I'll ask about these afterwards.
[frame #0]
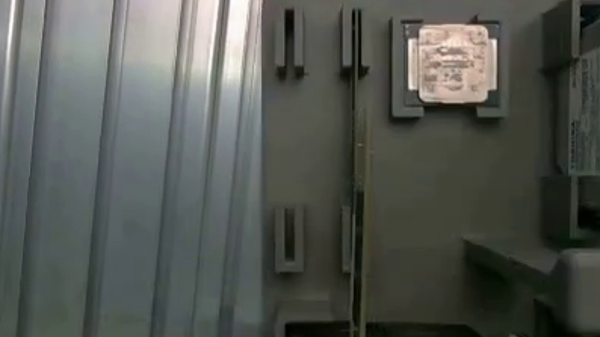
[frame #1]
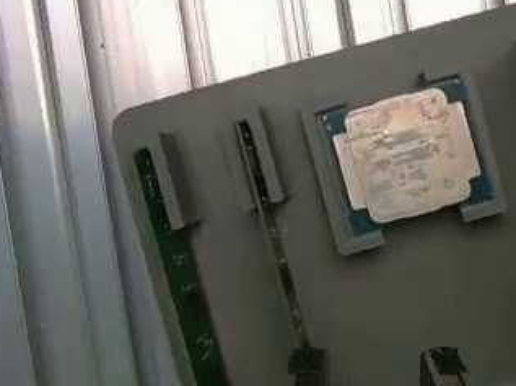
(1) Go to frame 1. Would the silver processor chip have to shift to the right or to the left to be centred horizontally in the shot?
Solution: Left
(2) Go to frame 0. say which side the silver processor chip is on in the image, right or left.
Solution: Right
